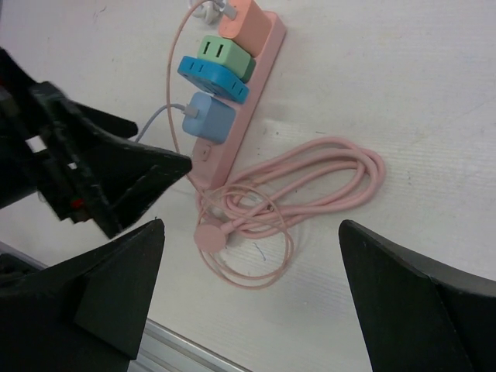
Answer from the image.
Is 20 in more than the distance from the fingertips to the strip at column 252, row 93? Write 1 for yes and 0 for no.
1
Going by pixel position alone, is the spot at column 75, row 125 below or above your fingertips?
above
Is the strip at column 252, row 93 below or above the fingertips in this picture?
above
